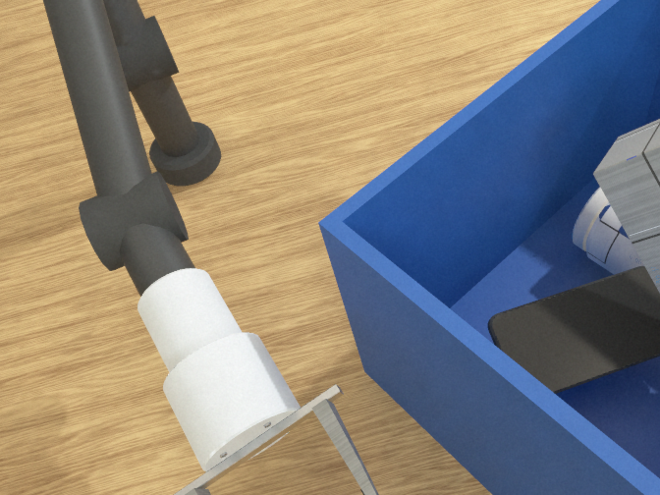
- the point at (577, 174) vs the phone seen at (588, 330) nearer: The phone seen at (588, 330)
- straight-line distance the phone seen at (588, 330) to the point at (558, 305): 1.2 inches
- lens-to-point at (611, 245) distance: 22.7 inches
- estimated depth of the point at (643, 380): 22.2 inches
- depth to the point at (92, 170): 20.9 inches
